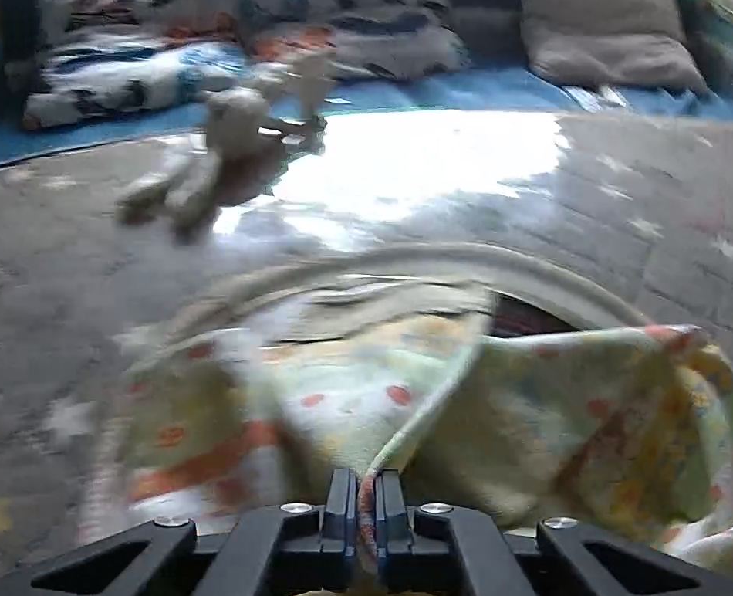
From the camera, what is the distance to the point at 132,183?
39.2 cm

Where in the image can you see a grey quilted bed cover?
(709, 203)

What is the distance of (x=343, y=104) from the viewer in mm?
1272

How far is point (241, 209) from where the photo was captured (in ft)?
1.205

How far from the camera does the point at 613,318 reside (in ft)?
0.988

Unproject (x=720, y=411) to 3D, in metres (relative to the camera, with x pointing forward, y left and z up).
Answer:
(0.205, -0.150, -0.045)

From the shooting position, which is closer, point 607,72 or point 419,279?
point 419,279

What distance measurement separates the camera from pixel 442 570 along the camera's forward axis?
0.090 meters

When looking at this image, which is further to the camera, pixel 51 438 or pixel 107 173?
pixel 107 173

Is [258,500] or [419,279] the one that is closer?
[258,500]

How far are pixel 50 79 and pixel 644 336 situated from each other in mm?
1491

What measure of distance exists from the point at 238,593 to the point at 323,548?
1.04 inches

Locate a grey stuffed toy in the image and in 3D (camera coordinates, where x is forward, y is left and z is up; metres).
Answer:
(215, 164), at (0.380, 0.104, 0.093)

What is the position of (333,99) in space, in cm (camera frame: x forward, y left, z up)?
(129.6, 7.7, 46.9)

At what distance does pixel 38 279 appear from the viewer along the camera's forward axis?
12.32 inches

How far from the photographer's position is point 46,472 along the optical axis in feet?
0.711

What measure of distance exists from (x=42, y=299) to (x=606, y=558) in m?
0.322

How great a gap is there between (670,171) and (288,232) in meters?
0.335

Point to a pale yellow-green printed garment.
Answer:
[555, 419]

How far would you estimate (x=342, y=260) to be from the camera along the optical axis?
329 millimetres
